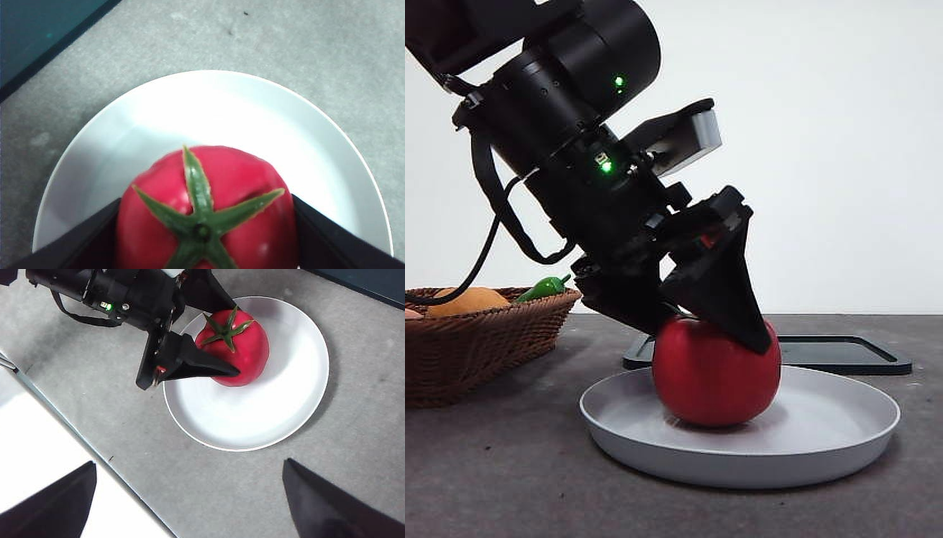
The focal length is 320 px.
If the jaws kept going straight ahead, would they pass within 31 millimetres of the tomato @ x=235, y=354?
No

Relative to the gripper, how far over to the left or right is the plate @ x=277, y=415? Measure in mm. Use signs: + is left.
-93

